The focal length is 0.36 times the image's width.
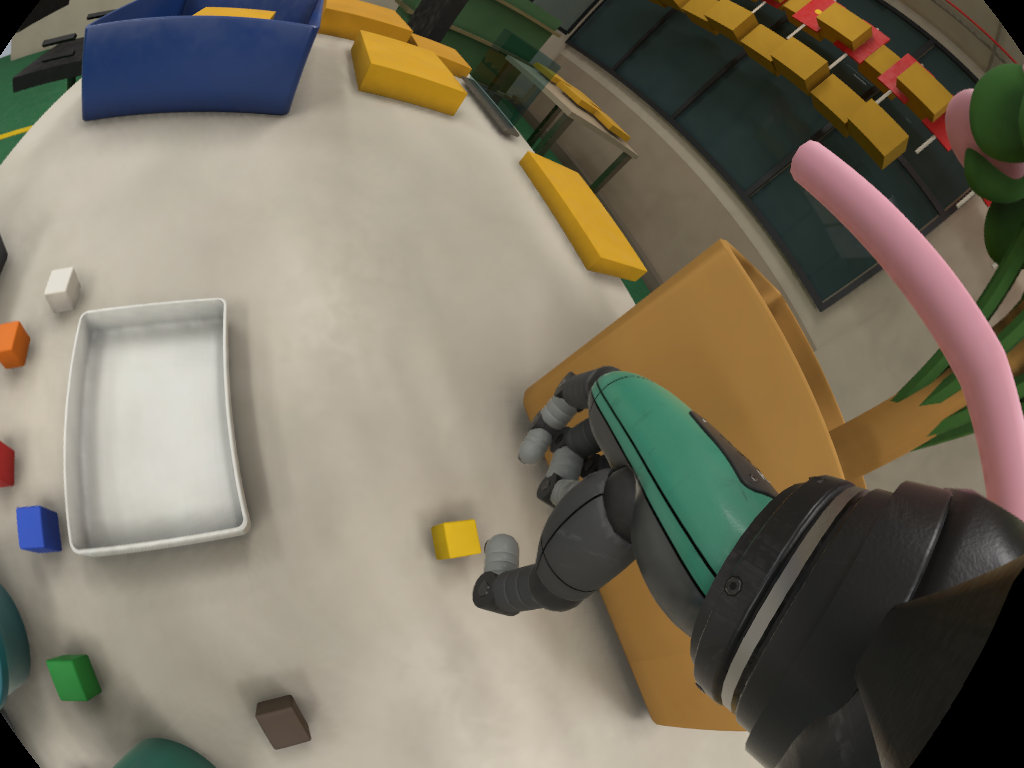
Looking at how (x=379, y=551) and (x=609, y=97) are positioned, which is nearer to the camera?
(x=379, y=551)

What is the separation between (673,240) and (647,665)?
11.058 feet

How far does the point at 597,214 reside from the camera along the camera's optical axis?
0.730 m

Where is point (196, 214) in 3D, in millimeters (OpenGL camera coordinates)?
(-333, 179, -255)

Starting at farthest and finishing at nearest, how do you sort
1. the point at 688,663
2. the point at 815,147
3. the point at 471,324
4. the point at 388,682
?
the point at 471,324 > the point at 688,663 > the point at 388,682 > the point at 815,147

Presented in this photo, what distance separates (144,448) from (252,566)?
117 mm

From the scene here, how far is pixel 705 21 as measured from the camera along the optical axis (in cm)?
169.7

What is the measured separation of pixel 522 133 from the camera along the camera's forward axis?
11.243 feet

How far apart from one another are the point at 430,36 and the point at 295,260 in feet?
5.282

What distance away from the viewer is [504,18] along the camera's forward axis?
194.0 cm

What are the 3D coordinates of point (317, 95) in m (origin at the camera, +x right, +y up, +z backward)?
(-0.361, 0.535, -0.462)

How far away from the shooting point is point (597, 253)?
24.41 inches

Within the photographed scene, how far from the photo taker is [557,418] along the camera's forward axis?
0.188 meters

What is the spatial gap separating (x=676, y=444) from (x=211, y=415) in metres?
0.291

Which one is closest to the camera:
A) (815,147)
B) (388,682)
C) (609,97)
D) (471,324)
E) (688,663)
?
(815,147)

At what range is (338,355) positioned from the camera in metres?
0.298

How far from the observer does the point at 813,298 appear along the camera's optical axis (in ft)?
6.681

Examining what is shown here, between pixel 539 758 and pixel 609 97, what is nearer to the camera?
pixel 539 758

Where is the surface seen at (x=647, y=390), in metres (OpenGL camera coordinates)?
(0.044, -0.002, -0.115)

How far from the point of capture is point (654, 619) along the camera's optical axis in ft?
0.850

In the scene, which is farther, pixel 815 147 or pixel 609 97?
pixel 609 97

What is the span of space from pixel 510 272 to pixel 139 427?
468 millimetres

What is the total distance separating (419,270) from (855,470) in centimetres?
51.2
